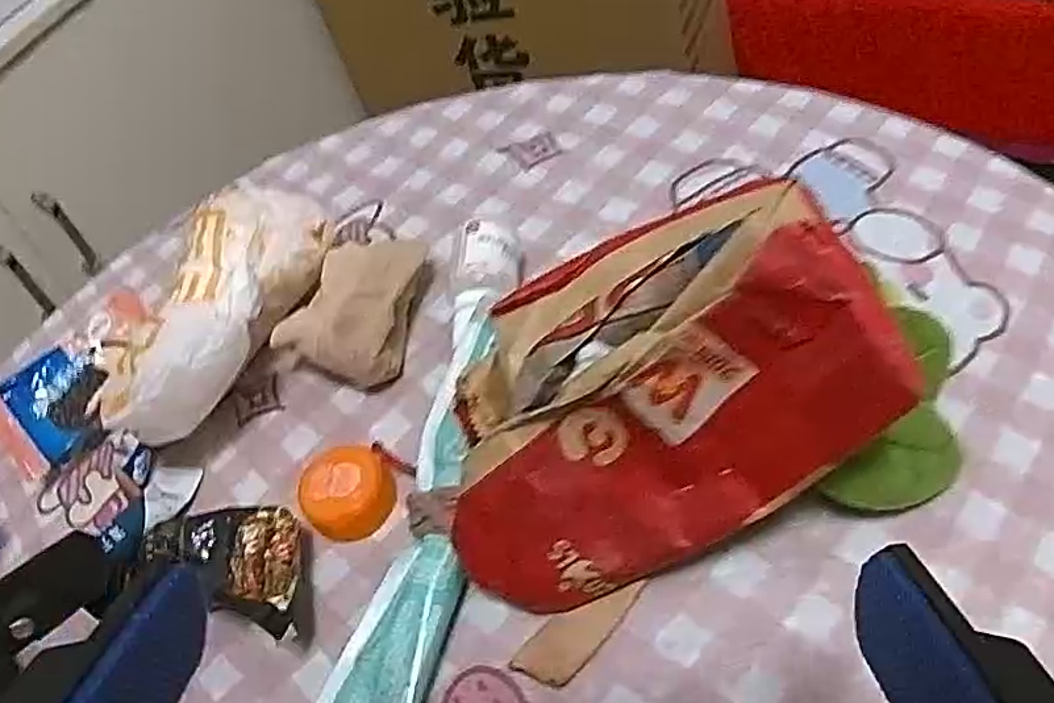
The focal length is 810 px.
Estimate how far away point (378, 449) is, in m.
0.25
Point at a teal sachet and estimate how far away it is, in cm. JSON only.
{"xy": [396, 664], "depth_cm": 20.2}
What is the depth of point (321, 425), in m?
0.28
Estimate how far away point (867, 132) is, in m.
0.30
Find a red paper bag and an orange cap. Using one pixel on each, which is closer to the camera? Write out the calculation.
Red paper bag: at (686, 414), depth: about 18.3 cm
Orange cap: at (344, 493), depth: about 23.9 cm
Compare the depths: 18.3 < 23.9
Answer: red paper bag
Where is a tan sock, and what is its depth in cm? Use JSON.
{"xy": [363, 308], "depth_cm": 27.2}
